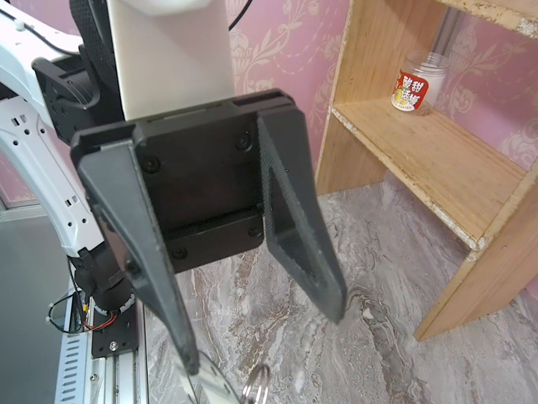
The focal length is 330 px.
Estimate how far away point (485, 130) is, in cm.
70.9
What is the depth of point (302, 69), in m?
0.731
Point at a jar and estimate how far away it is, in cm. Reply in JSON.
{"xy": [425, 66], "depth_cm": 59.7}
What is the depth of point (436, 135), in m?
0.600
